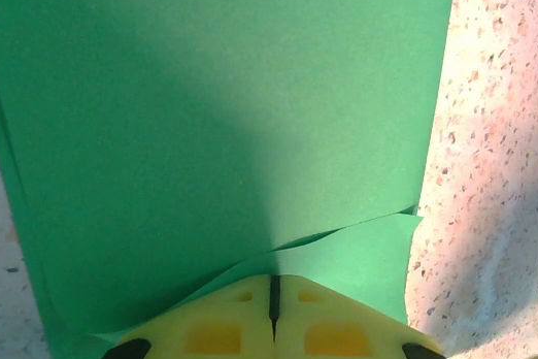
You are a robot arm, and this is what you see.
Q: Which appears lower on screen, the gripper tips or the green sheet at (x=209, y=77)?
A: the gripper tips
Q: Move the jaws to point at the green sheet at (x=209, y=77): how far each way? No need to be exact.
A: left by 0 inches, then up by 2 inches
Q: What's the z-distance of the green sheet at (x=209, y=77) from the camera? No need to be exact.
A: 3 inches
